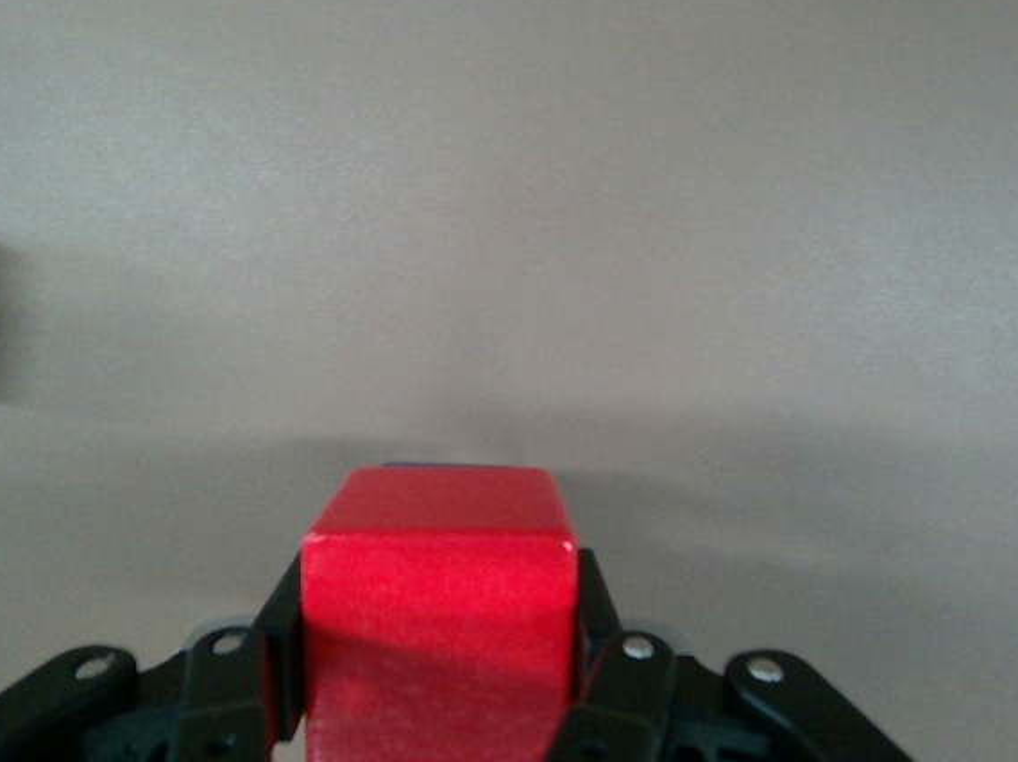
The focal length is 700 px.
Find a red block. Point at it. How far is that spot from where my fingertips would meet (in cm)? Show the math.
Where the fingertips would meet: at (452, 587), depth ≈ 16.4 cm
Red block: at (441, 569), depth ≈ 12.9 cm
Forward = object depth - fingertip depth = 12.9 - 16.4 = -3.5 cm
Right of the fingertips ≈ 0.0 cm
Down from the fingertips ≈ -1.6 cm
Distance = √(forward² + right² + down²) = √((-3.5)² + 0.0² + (-1.6)²) = 3.8 cm
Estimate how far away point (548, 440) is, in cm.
22.9
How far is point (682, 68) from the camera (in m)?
0.22
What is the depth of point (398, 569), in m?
0.13
